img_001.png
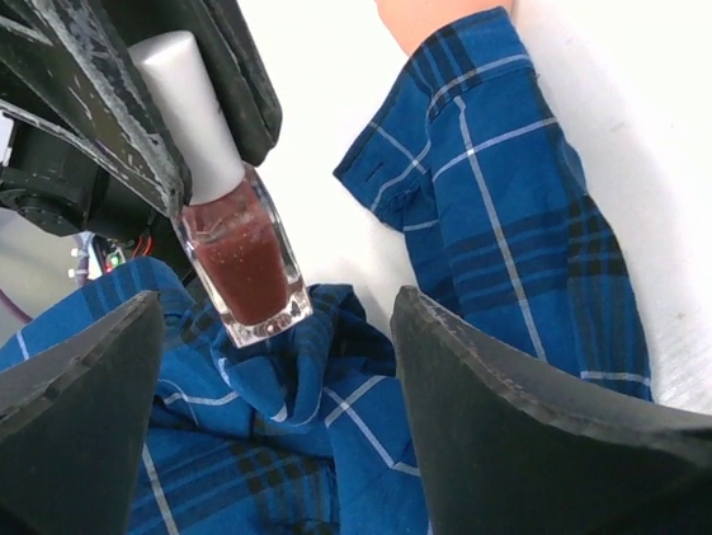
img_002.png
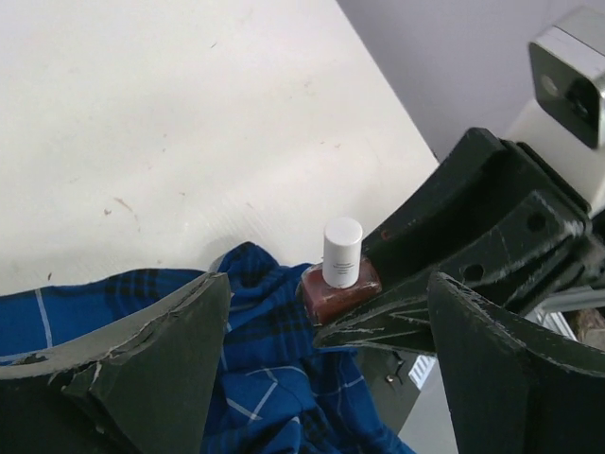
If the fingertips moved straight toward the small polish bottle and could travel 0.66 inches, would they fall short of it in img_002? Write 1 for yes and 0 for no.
1
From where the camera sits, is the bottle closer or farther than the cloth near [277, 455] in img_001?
closer
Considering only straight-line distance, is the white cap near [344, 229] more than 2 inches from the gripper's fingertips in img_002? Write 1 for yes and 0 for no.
0
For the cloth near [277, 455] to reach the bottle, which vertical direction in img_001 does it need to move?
up
